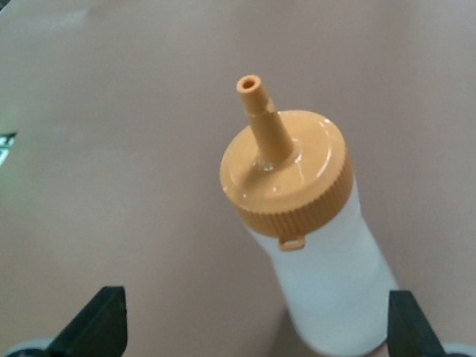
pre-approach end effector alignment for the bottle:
right 2.2 cm, up 1.4 cm
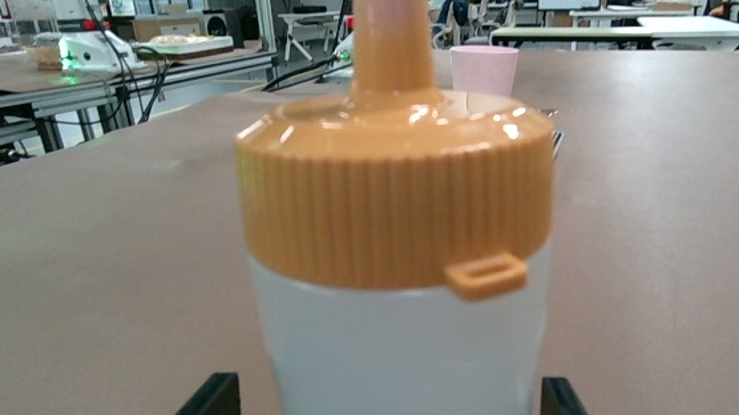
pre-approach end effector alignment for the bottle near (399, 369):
right 0.5 cm, up 3.4 cm
